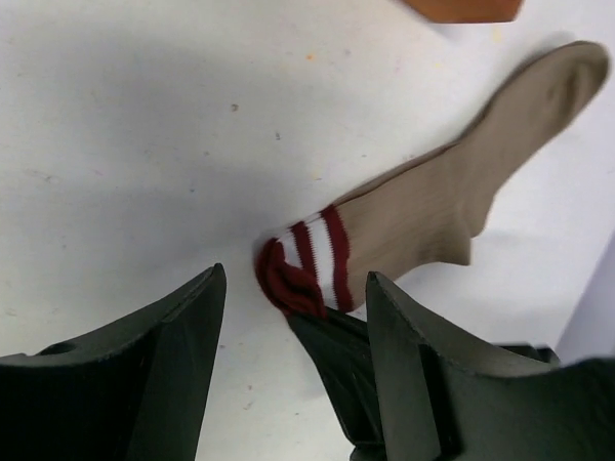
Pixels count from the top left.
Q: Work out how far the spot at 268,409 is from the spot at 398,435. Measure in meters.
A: ~0.183 meters
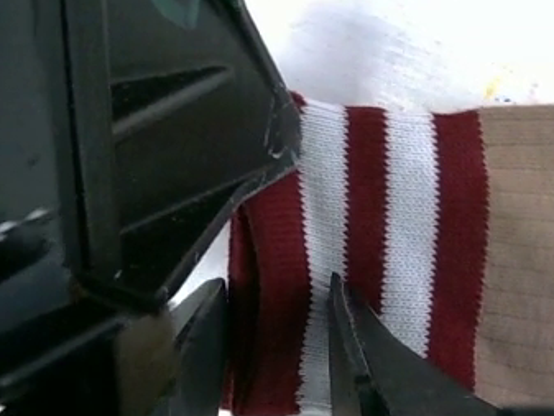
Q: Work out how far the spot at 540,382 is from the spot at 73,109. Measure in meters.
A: ~0.125 meters
